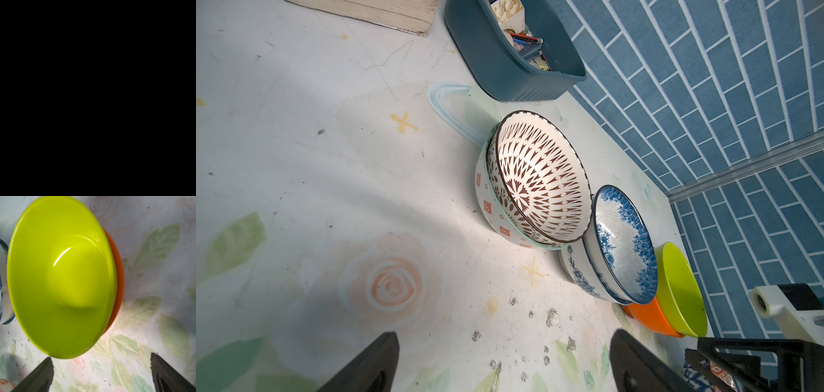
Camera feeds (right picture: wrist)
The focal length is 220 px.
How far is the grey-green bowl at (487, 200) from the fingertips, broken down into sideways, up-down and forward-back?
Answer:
0.5 inches left, 0.7 inches up and 3.6 inches forward
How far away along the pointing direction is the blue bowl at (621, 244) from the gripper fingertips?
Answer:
Approximately 6.7 inches
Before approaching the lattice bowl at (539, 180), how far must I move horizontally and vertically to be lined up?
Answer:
1.6 inches right and 0.1 inches up
